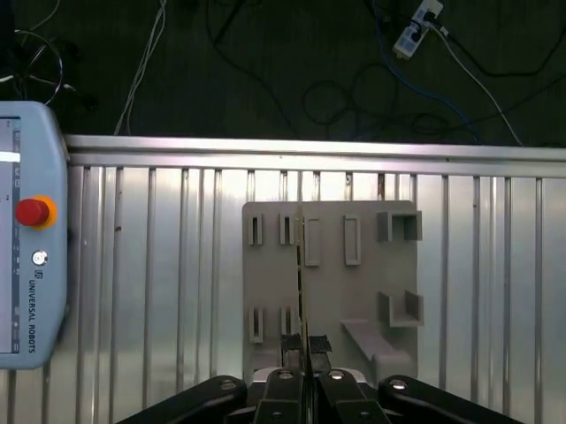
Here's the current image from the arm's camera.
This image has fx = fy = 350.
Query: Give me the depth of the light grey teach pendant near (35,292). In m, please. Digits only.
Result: 0.376
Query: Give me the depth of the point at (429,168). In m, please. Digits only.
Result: 0.429
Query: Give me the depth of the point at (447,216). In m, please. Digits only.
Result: 0.428
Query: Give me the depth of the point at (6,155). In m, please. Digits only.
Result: 0.382
